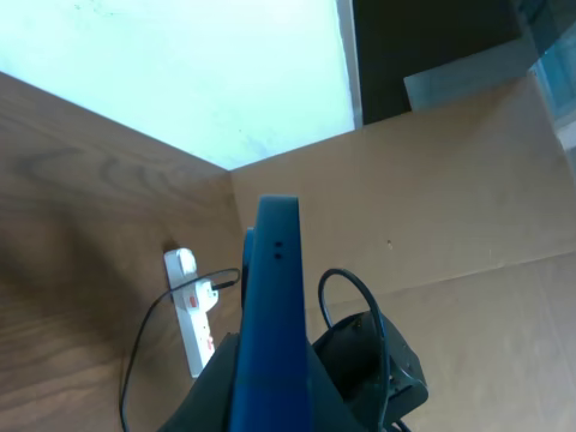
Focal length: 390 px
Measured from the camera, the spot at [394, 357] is 0.259 metres away.
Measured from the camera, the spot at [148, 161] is 0.658 metres away.
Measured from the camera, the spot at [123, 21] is 0.378 metres away.
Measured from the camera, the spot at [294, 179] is 1.014 metres away.
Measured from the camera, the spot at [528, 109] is 0.882 metres away.
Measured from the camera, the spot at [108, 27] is 0.381 metres away.
